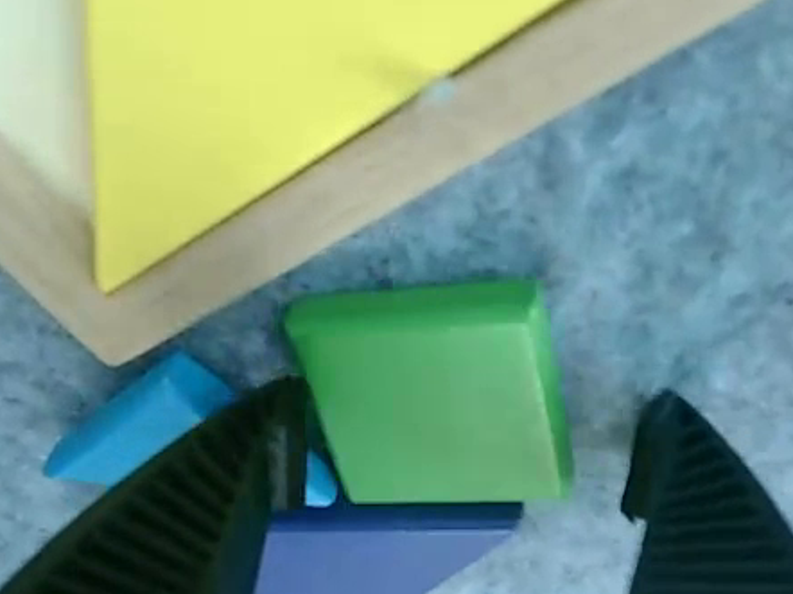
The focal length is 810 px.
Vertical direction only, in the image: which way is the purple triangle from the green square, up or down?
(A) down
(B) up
(A)
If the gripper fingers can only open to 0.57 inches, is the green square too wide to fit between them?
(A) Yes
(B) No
(A)
